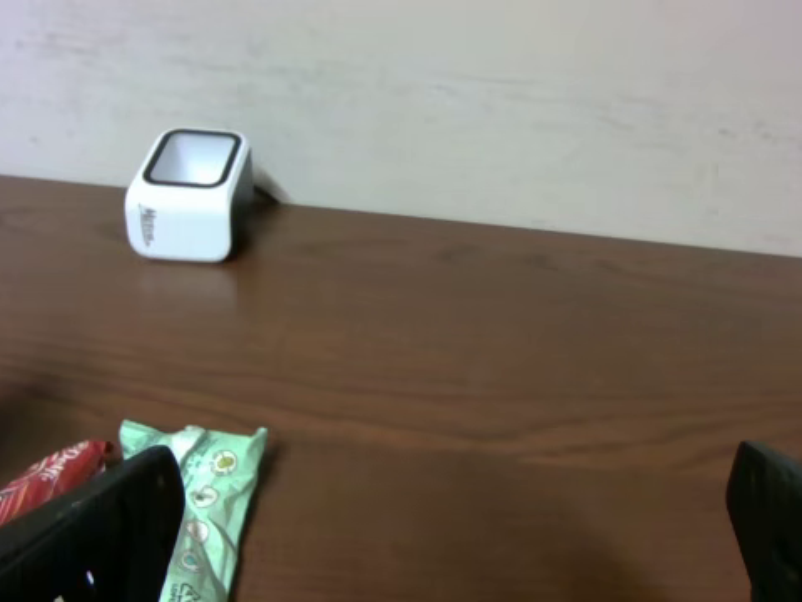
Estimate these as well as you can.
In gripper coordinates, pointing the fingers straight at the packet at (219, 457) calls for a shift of 11.0 cm left and 10.6 cm down.
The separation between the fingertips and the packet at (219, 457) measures 20.1 cm.
